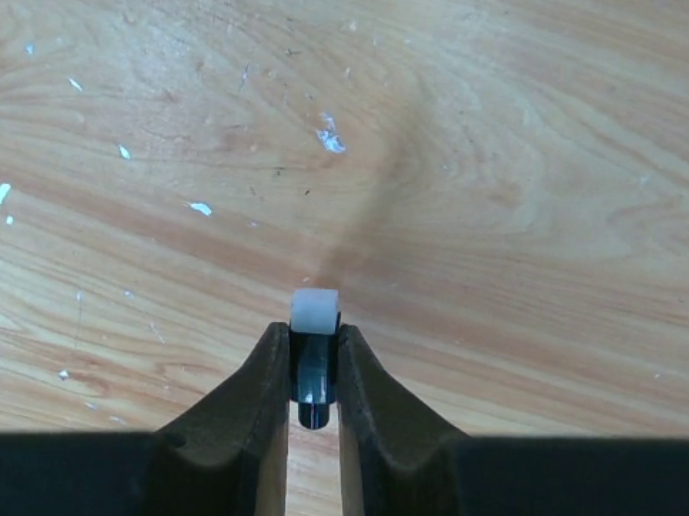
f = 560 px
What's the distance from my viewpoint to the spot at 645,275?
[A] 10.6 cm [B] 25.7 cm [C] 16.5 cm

C

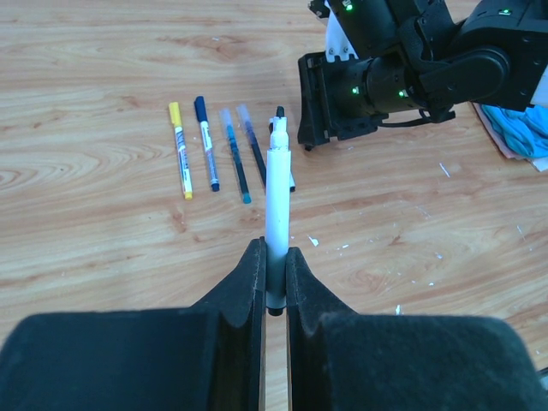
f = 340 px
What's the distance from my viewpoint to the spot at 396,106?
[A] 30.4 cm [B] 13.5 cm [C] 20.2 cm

A

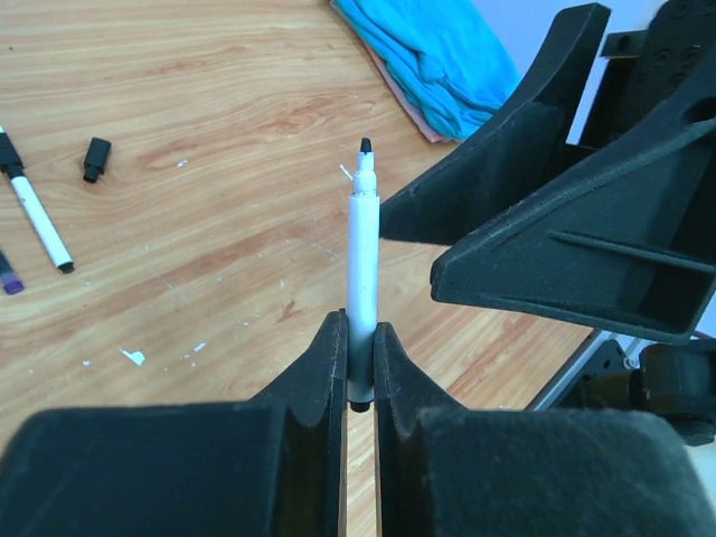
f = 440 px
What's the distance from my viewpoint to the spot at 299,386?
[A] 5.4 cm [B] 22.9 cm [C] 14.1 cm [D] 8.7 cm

D

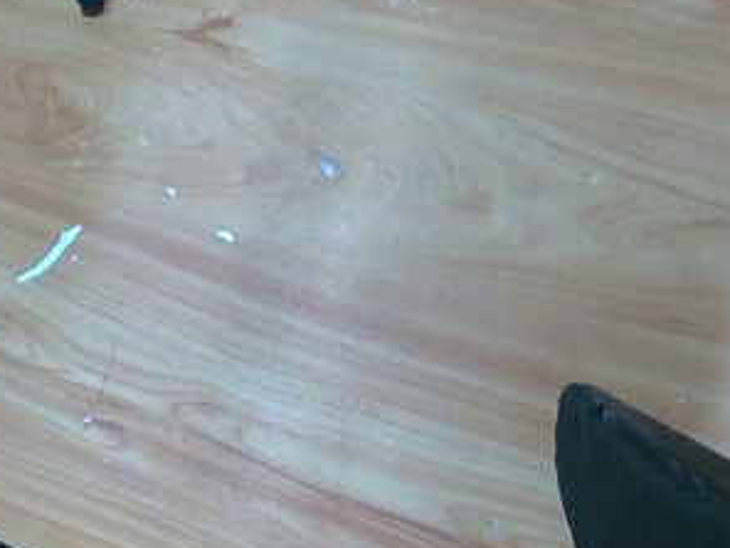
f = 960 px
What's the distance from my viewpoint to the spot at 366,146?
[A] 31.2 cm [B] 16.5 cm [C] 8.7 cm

A

